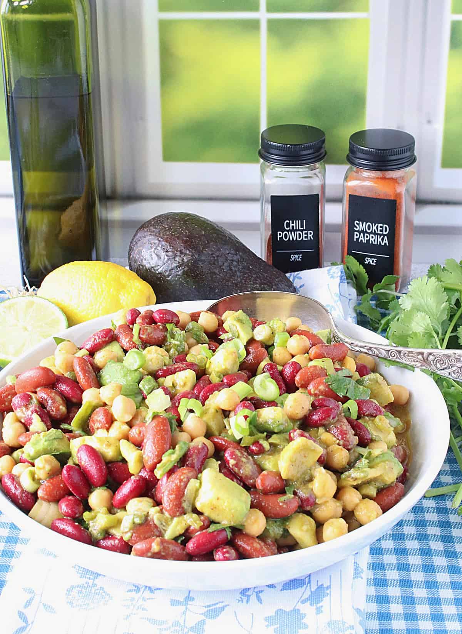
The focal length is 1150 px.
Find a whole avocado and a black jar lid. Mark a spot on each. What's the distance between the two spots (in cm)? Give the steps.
Whole avocado: at (198, 260), depth ≈ 70.9 cm
Black jar lid: at (381, 149), depth ≈ 69.8 cm
Offset in the image plane ≈ 13.0 cm
Depth offset = 70.9 - 69.8 = 1.1 cm
Distance = √(offset in the image plane² + depth offset²) = √(13.0² + 1.1²) = 13.0 cm
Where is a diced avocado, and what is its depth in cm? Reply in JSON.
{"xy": [222, 499], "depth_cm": 50.2}
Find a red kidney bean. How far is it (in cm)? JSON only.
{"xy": [160, 549], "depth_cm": 49.5}
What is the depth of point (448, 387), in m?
0.610
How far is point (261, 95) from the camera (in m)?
0.772
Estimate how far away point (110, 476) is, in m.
0.531
